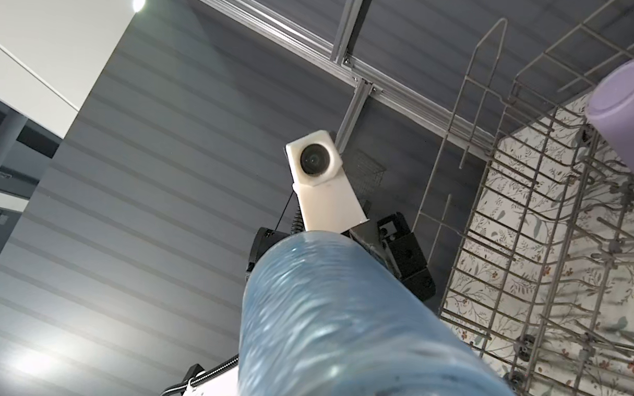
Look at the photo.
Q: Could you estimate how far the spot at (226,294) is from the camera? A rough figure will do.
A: 0.81 m
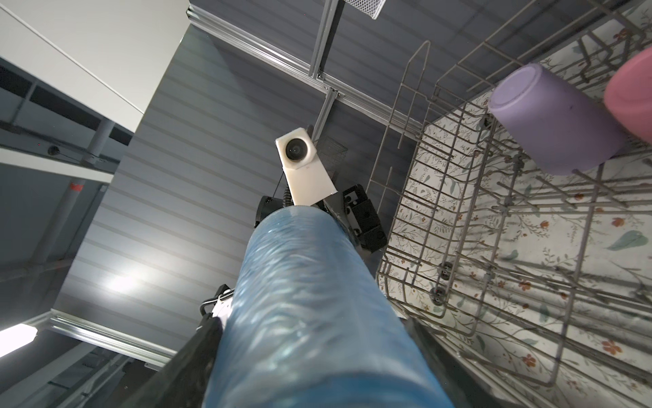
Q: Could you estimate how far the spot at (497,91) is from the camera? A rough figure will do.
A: 0.30 m
